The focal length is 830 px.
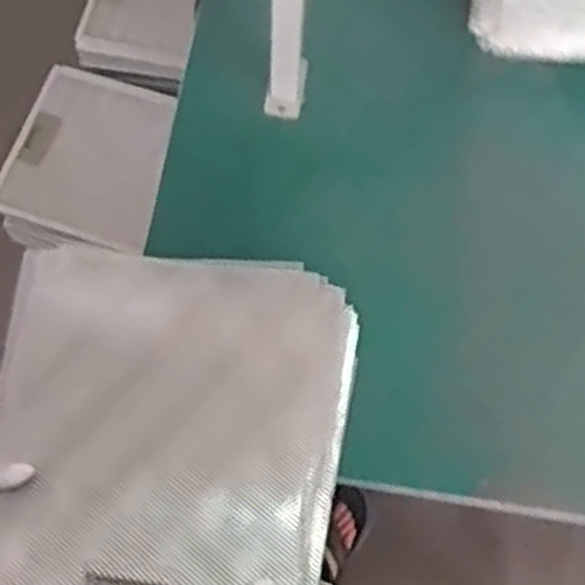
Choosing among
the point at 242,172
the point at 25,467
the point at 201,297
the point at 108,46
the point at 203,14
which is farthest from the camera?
the point at 108,46

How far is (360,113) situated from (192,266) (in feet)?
1.265

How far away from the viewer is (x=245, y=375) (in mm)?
743

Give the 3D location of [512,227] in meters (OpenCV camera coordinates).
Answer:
(0.291, -0.086, 1.100)

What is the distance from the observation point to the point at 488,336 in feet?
3.679

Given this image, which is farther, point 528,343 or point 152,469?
point 528,343

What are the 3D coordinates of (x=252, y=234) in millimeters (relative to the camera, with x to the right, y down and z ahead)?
(-54, -79, 1125)

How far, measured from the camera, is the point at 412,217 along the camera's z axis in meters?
1.125

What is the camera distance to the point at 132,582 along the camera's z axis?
68.4 cm

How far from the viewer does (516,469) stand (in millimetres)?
1090

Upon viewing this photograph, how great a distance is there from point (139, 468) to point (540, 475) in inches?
23.36

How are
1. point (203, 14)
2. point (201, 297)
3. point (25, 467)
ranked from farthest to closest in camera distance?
point (203, 14)
point (201, 297)
point (25, 467)

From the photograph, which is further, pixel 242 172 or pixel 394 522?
pixel 394 522

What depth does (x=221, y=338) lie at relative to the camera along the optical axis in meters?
0.758

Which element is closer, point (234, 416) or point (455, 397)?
point (234, 416)

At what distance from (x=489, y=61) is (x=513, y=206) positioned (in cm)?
18.8

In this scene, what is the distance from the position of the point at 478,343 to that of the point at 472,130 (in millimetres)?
285

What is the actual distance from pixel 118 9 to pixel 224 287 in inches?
27.78

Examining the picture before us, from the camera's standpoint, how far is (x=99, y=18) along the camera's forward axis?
4.277ft

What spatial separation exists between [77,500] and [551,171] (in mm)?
719

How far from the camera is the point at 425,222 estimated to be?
1124mm

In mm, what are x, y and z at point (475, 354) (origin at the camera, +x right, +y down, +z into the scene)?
(250, 84, 1126)

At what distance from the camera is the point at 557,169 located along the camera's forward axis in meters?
1.068
